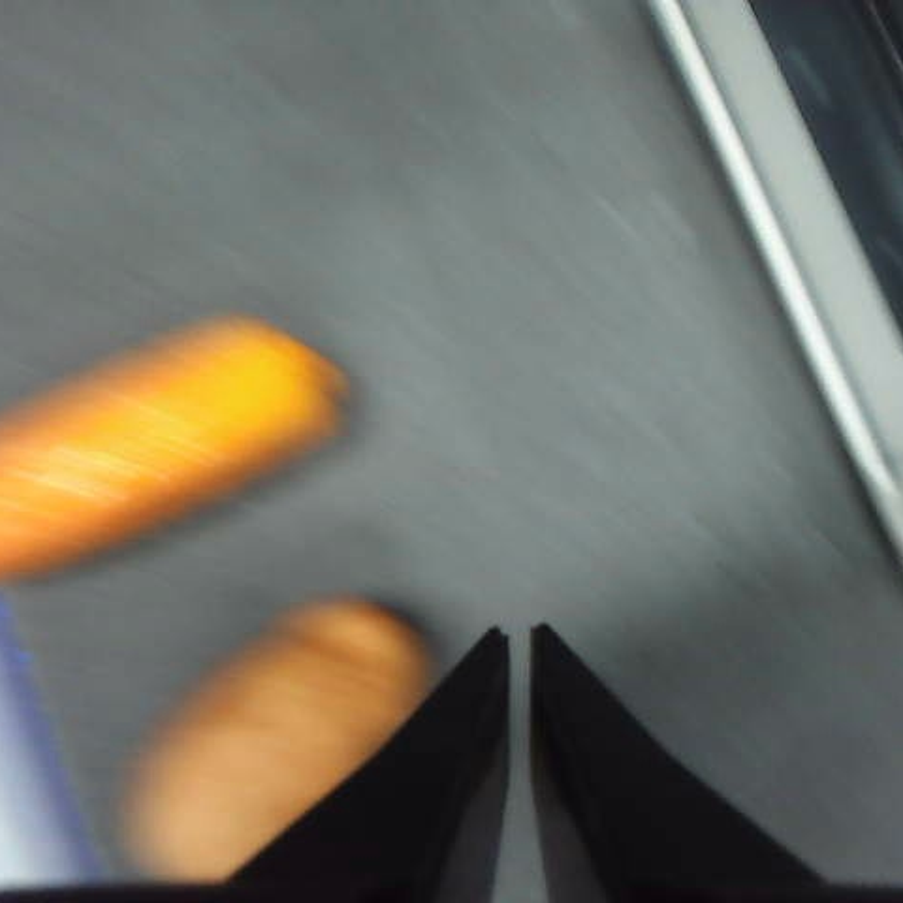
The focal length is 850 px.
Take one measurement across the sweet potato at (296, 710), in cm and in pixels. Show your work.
Actual size: about 11.4 cm
Edges: (131, 849), (404, 621)
Size in the image = sqrt((404 - 131)^2 + (849 - 621)^2) = 356 px
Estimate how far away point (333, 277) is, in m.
0.33
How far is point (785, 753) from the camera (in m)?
0.35
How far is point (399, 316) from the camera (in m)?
0.33
